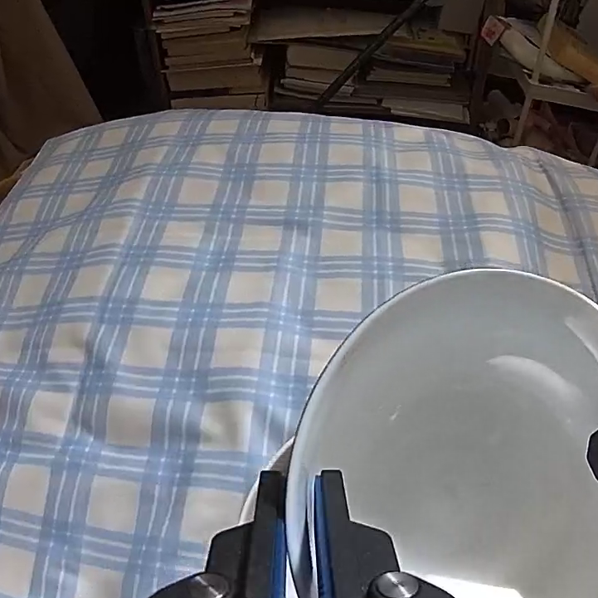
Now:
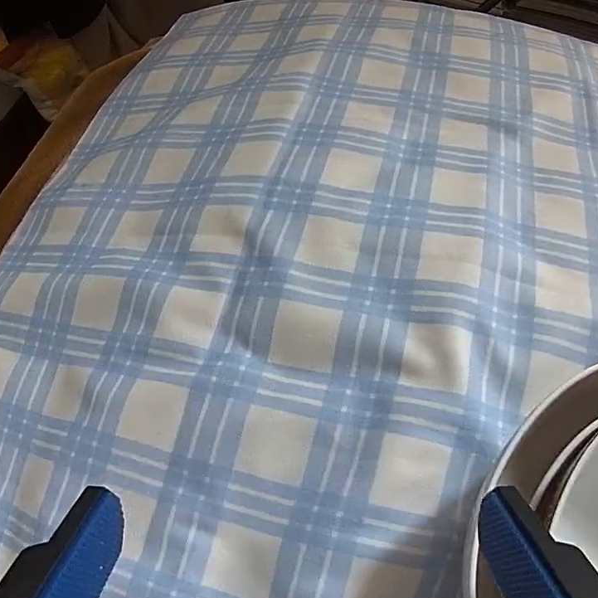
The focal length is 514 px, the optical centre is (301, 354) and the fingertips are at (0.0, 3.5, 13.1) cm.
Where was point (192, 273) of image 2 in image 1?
[49, 379]
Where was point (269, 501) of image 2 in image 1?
[113, 546]
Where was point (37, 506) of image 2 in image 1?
out of view
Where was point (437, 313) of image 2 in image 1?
[226, 393]
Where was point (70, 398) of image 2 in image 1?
out of view
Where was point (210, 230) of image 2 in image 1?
[61, 344]
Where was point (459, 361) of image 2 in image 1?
[242, 427]
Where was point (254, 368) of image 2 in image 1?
[95, 448]
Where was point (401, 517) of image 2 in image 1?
[203, 548]
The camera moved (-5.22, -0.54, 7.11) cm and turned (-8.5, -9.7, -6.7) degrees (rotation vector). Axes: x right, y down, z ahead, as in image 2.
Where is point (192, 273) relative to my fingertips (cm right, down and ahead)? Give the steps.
Same point in image 1: (49, 379)
Lens distortion: too large to triangulate
Depth ≈ 24.9 cm
Right of the camera = (x - centre x) × depth / focal length = (192 - 301) × 24.9 / 514 = -5.3 cm
Down from the camera = (y - centre y) × depth / focal length = (273 - 354) × 24.9 / 514 = -3.9 cm
Offset = (right, down, depth) - fingertips = (-5.3, -3.9, 24.9) - (0.0, 3.5, 13.1) = (-5.3, -7.4, 11.8) cm
Between the fingers? no
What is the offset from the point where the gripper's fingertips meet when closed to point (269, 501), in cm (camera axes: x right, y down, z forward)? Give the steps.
Same point in image 1: (113, 546)
Lens distortion: too large to triangulate
Depth ≈ 19.9 cm
Right of the camera ≈ -1.3 cm
Down from the camera ≈ 5.9 cm
Offset = (right, down, depth) - fingertips = (-1.3, 5.9, 19.9) - (0.0, 3.5, 13.1) = (-1.3, 2.4, 6.8) cm
Between the fingers? no
